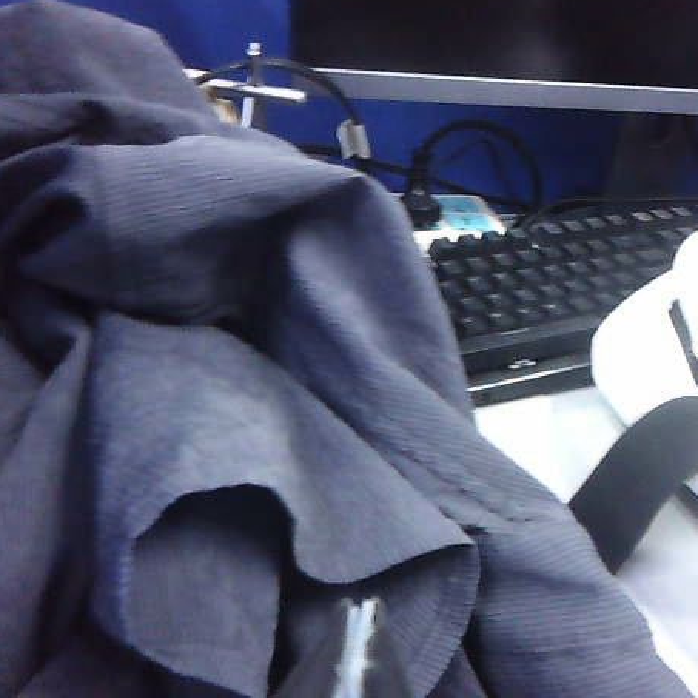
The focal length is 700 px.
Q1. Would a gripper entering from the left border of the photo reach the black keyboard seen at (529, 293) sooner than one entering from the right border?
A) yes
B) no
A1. B

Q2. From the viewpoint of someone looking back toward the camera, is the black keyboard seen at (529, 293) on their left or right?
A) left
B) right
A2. A

